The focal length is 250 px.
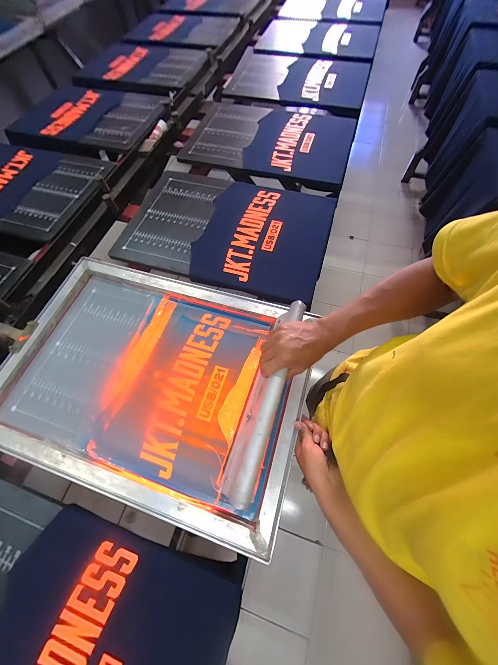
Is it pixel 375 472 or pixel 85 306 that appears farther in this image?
pixel 85 306

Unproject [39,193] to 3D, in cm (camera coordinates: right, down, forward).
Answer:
(-69.7, -46.4, 82.6)

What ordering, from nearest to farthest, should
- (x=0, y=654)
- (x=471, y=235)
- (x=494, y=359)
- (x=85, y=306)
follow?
(x=494, y=359) < (x=471, y=235) < (x=0, y=654) < (x=85, y=306)

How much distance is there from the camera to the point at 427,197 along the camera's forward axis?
1.176 metres

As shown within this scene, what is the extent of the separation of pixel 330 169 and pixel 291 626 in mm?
1694

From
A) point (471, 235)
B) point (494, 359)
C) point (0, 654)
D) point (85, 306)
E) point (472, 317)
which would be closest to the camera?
point (494, 359)

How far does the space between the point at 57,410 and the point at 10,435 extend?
0.086 metres

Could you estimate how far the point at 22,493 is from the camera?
0.471 m

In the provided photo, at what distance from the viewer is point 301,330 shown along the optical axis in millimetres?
419

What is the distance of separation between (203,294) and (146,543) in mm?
503

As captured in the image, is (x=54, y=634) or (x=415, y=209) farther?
(x=415, y=209)

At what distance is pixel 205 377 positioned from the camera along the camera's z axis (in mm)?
550

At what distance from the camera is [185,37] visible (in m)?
1.368

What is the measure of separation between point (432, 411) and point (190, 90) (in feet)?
4.728

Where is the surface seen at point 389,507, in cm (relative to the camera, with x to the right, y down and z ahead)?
(15.8, 19.6, 27.8)

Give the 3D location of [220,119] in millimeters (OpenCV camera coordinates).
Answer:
(-110, -826, 962)

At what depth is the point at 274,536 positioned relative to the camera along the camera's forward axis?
1.364ft

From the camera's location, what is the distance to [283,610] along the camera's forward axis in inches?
37.65

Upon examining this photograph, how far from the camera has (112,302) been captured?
644 mm

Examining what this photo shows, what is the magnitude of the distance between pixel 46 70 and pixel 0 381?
2.434 m

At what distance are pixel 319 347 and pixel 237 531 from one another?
335 mm

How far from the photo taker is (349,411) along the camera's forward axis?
368mm

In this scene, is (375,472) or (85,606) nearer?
(375,472)
